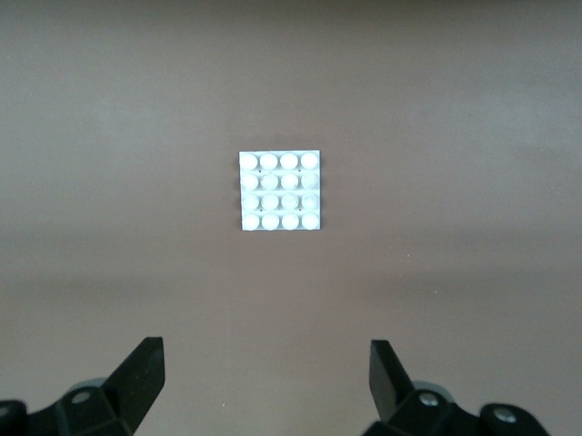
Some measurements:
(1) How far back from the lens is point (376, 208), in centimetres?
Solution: 57.1cm or so.
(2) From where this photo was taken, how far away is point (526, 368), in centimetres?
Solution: Point (526, 368) sits about 60.5cm away.
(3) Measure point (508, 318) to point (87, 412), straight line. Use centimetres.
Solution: The distance is about 66.0cm.
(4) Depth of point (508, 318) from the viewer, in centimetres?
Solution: Its depth is about 59.2cm.
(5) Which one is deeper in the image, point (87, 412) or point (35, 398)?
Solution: Point (35, 398) is deeper.
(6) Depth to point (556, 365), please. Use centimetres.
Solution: It's about 60.2cm away.
